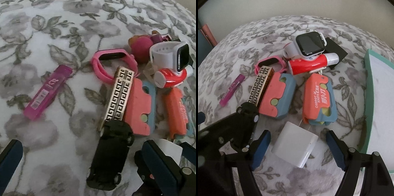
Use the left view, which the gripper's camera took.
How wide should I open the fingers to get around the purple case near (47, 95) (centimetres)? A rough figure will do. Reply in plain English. Around 2 cm, I'd say.
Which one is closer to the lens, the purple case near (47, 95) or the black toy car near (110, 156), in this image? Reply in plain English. Going with the black toy car.
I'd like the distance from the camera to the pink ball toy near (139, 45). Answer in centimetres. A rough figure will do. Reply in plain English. Its depth is about 17 cm.
